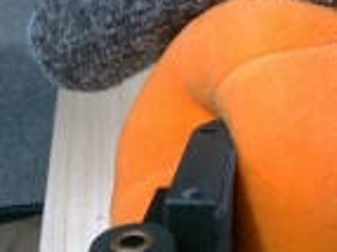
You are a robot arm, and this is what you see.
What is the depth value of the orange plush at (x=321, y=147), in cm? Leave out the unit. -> 7.8
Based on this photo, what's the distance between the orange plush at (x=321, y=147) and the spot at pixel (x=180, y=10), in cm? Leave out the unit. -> 5.5
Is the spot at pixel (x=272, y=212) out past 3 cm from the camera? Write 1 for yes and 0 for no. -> 1
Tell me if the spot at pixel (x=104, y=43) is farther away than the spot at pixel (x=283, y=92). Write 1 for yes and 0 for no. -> 1
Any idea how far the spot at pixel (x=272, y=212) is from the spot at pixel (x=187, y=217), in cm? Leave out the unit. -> 1.8
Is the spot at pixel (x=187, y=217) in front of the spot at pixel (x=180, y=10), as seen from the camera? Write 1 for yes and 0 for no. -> 1
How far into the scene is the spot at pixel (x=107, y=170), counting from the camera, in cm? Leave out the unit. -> 28.2
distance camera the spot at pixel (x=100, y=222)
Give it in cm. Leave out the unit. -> 26.1
